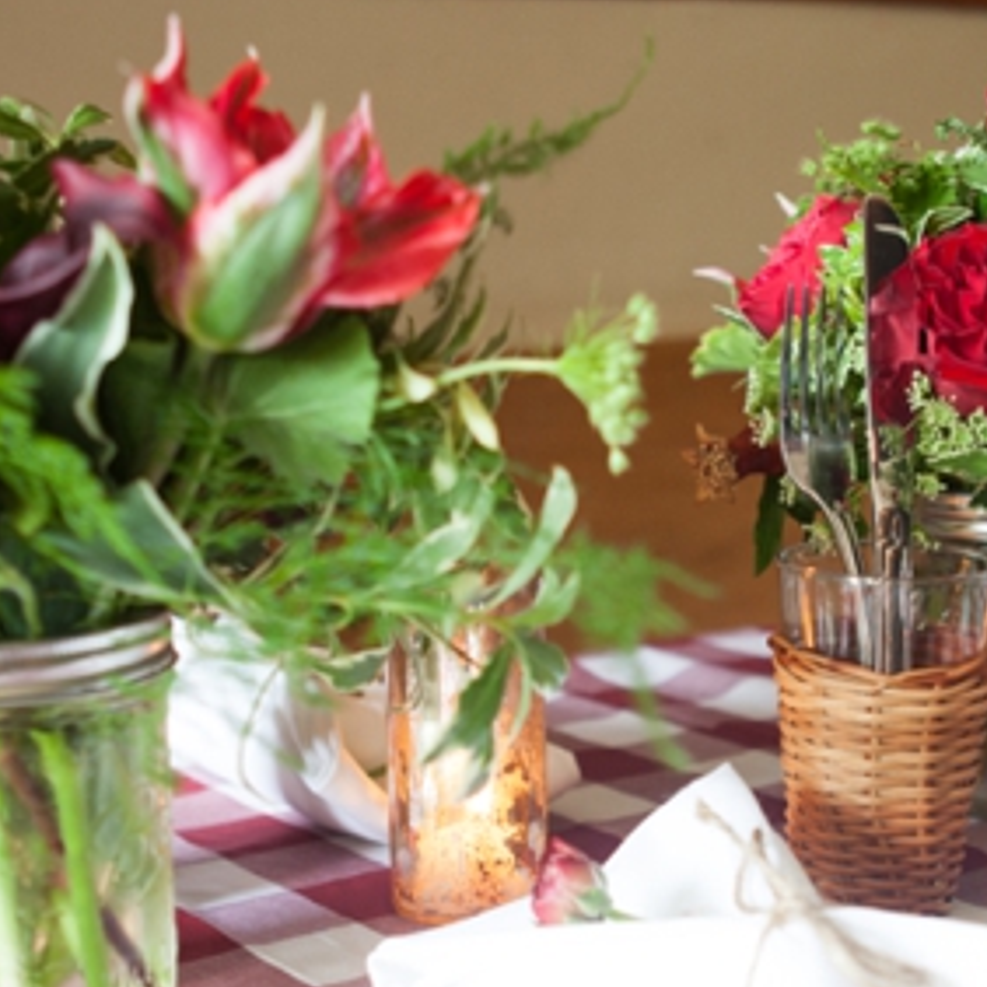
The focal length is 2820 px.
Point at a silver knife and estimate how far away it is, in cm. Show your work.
Pixel: (880, 491)
Opposite edges: (876, 197), (890, 673)
Size in pixels = √((890 - 876)² + (673 - 197)²) = 476 px
Real size ≈ 15.6 cm
Depth = focal length · real size / size in pixels = 2820 · 15.6 / 476 = 92.4 cm
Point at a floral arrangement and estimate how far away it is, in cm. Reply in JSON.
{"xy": [1, 369], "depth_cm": 73.4}
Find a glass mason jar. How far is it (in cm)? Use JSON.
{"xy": [26, 859], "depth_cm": 78.0}
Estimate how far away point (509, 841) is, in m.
0.949
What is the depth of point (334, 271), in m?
0.738
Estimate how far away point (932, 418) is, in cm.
98.4
